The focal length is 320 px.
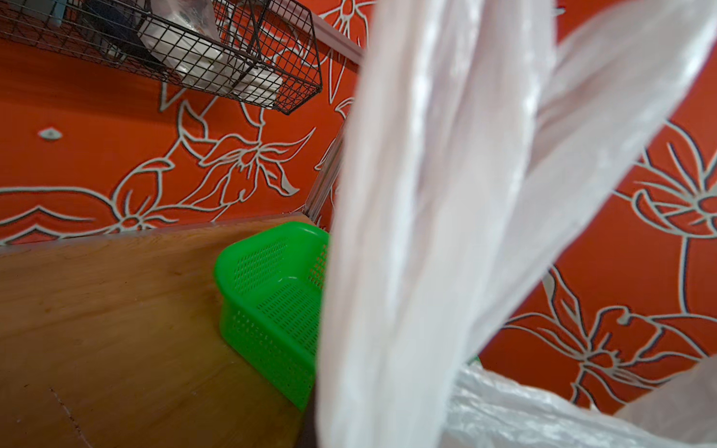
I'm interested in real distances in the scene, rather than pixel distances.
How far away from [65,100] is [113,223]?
0.19 m

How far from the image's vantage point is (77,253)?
406mm

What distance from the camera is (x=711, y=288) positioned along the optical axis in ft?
1.81

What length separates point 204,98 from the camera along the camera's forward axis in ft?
1.55

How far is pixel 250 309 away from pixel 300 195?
50.2 cm

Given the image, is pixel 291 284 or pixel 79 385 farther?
pixel 291 284

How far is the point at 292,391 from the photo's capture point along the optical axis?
0.39 meters

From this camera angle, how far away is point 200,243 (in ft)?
1.78

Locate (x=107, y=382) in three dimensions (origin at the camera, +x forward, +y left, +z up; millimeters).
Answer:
(318, 250, -147)

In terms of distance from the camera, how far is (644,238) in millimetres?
584

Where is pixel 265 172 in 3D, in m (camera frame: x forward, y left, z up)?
(0.678, 0.200, 0.105)

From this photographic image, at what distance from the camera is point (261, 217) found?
0.73 meters

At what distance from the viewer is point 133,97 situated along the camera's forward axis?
39.4 cm

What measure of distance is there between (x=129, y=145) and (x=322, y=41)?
37.2cm

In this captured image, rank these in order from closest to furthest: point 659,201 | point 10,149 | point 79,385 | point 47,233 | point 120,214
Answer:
point 79,385 < point 10,149 < point 47,233 < point 120,214 < point 659,201

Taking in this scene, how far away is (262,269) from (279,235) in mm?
56

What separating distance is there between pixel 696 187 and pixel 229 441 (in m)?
0.75

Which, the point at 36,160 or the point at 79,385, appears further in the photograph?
the point at 36,160

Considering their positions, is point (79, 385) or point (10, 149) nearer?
point (79, 385)

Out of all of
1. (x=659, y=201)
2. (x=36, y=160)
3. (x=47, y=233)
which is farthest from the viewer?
(x=659, y=201)

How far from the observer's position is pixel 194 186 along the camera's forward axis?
1.804 feet

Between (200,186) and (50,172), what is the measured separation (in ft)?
0.71

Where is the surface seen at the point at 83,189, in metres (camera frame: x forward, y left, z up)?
(0.407, 0.367, 0.043)
